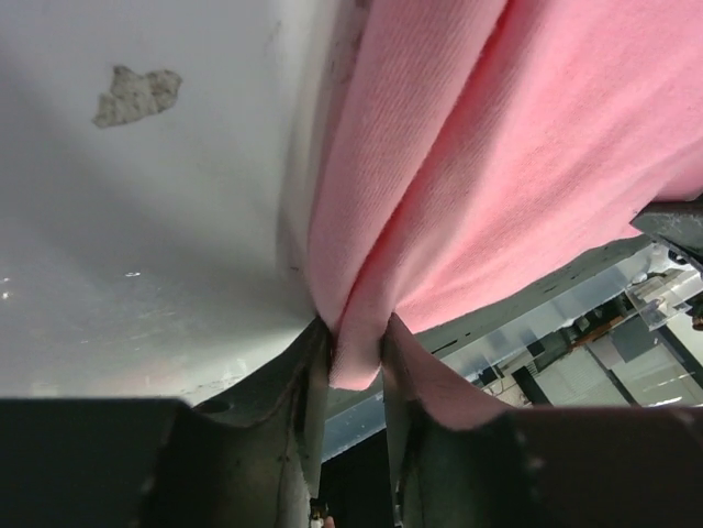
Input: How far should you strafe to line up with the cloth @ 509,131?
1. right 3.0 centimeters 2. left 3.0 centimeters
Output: 1
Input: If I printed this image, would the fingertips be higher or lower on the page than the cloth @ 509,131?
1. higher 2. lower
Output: 2
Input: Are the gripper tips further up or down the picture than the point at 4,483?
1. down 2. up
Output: 2
